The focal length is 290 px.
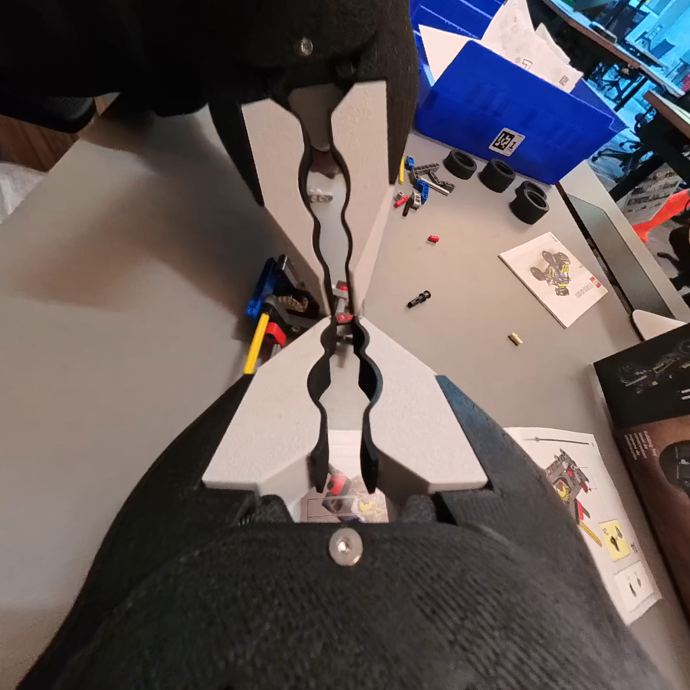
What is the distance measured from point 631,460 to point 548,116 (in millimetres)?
431

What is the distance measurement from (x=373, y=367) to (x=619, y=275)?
0.504m

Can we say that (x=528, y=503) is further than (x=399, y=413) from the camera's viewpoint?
No

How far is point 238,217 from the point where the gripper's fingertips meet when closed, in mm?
136

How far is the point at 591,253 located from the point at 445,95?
29.4cm

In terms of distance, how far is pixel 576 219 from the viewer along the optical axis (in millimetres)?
470

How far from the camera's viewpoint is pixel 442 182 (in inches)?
13.90

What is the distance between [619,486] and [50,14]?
0.487 meters

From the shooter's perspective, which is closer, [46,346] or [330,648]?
[330,648]

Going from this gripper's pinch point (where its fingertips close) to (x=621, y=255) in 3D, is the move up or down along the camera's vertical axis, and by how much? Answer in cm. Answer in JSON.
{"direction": "up", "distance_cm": 12.5}

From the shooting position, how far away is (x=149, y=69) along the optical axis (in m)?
0.191

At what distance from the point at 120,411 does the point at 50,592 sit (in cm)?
6.7

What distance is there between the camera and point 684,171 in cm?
140.7

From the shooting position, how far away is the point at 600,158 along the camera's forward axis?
11.685 feet

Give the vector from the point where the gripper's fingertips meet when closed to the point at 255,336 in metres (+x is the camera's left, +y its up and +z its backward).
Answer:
(0.047, -0.010, 0.002)

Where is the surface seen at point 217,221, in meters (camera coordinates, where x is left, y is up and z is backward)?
(0.094, 0.091, -0.214)

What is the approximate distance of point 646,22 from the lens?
4186 millimetres

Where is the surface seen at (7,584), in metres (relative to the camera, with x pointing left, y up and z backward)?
(0.120, -0.085, -0.103)

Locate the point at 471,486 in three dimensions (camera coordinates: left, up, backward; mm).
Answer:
(-28, -31, -64)

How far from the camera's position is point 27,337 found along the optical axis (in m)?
0.140

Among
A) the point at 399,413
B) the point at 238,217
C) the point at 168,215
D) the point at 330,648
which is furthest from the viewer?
the point at 238,217

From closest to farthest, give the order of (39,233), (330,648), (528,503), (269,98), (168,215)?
(330,648)
(528,503)
(269,98)
(39,233)
(168,215)

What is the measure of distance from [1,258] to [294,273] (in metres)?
0.152

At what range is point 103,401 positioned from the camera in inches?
5.46

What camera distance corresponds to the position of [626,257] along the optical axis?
0.454m

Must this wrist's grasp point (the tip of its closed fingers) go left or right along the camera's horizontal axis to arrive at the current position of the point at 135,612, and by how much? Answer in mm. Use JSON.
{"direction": "left", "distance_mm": 31}

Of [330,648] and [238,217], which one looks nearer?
[330,648]
